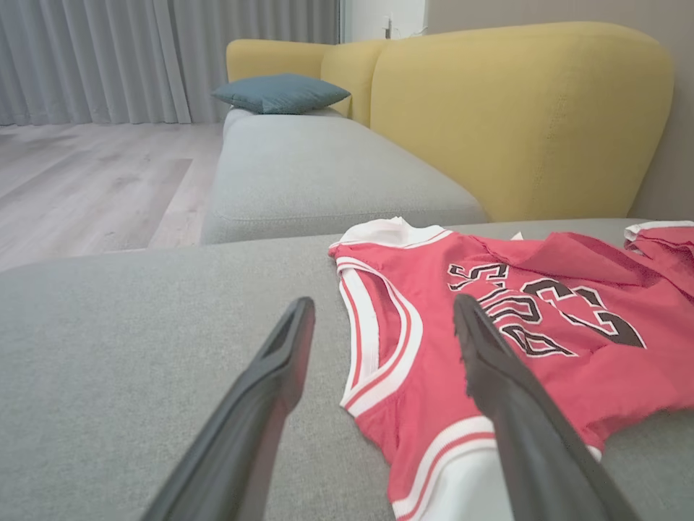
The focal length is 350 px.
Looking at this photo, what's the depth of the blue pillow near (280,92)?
160.0 centimeters

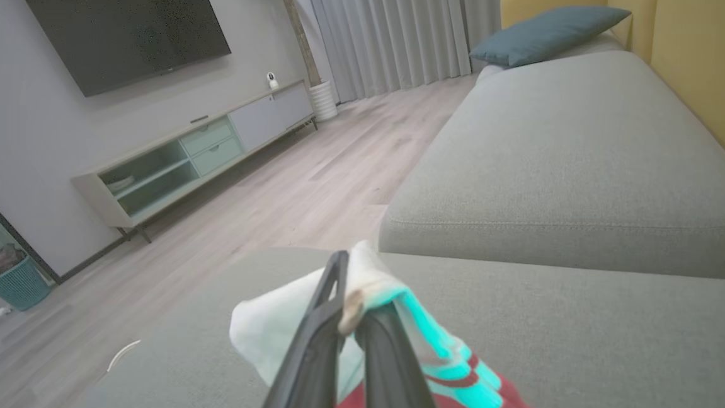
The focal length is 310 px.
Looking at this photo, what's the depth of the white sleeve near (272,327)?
13.6 centimeters

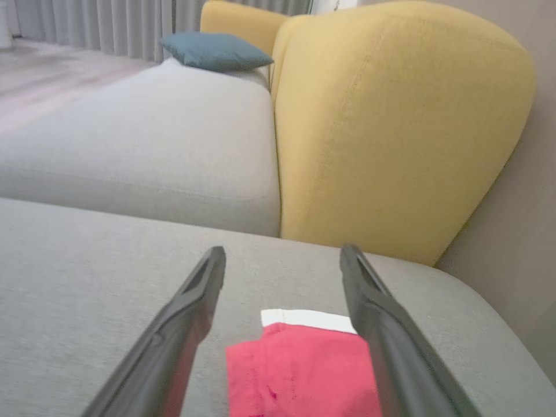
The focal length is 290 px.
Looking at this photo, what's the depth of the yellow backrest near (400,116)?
38.8 centimeters

